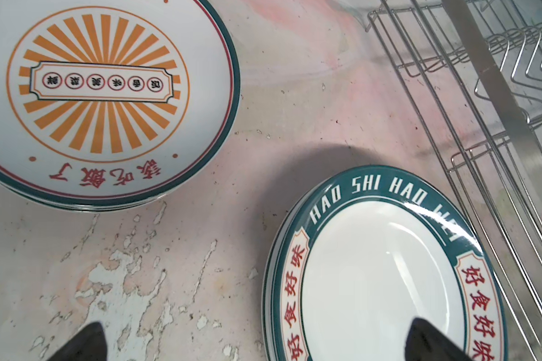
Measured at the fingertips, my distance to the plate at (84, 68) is 19 centimetres.
